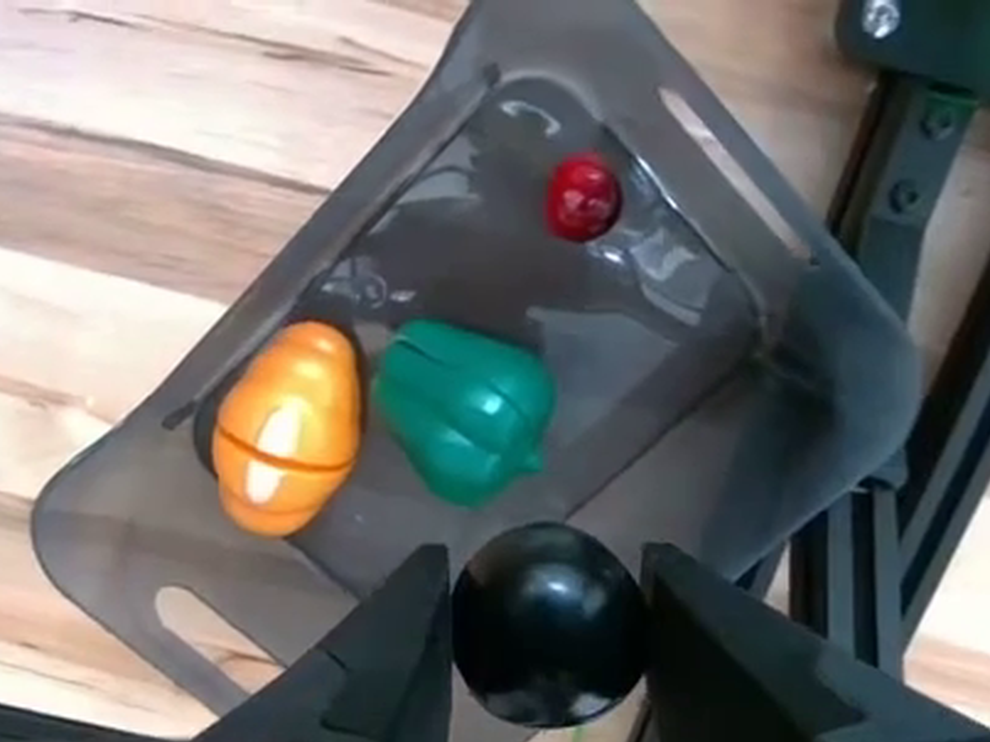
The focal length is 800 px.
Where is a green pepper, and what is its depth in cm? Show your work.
Pixel: (460, 384)
Endpoints: (375, 391), (540, 441)
Size in pixels = √((540 - 375)² + (441 - 391)²) = 172 px
Actual size ≈ 5.1 cm
Distance = focal length · actual size / size in pixels = 800 · 5.1 / 172 = 23.7 cm
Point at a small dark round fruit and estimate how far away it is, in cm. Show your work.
Pixel: (549, 600)
Endpoints: (542, 523), (556, 724)
Size in pixels = √((556 - 542)² + (724 - 523)²) = 201 px
Actual size ≈ 2.4 cm
Distance = focal length · actual size / size in pixels = 800 · 2.4 / 201 = 9.6 cm
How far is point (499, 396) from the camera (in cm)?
22.7
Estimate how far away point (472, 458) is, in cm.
22.8
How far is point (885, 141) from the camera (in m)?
0.23
